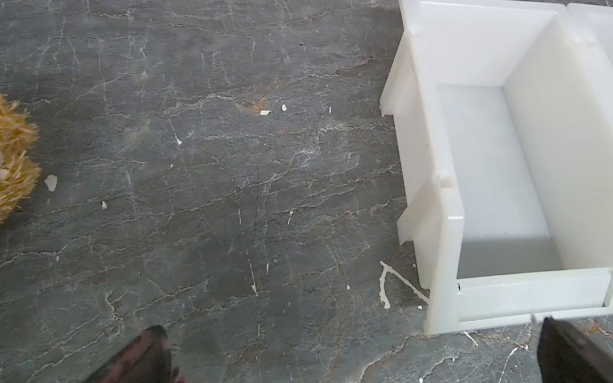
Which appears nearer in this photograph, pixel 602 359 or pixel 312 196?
pixel 602 359

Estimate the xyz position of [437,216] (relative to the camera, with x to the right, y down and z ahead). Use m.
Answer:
(0.063, 0.011, 0.175)

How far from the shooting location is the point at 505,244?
241 millimetres

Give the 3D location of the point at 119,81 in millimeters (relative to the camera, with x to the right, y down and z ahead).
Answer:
(-127, -73, 277)

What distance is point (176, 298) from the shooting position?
22.6cm

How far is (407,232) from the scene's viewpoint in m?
0.23

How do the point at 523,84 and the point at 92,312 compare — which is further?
the point at 523,84

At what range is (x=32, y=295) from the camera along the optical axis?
0.22 metres

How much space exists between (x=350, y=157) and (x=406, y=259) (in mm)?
74

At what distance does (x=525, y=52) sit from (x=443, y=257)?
0.574 ft

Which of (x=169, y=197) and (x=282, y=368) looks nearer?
(x=282, y=368)

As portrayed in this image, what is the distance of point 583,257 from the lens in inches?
8.54

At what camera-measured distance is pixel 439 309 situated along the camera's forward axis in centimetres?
18.8

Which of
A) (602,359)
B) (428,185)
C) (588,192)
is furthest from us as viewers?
(588,192)

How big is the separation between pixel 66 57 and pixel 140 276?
162mm

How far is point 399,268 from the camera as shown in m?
0.23

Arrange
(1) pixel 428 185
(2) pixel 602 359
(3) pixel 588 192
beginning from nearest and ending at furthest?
(2) pixel 602 359 < (1) pixel 428 185 < (3) pixel 588 192

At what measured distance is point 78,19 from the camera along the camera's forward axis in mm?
296

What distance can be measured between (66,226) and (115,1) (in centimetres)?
17.0

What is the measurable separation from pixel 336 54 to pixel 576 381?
0.864ft

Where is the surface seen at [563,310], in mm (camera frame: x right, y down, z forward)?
(141, 61, 198)

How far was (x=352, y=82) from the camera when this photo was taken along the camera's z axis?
28.7 cm

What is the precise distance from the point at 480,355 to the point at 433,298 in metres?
0.06
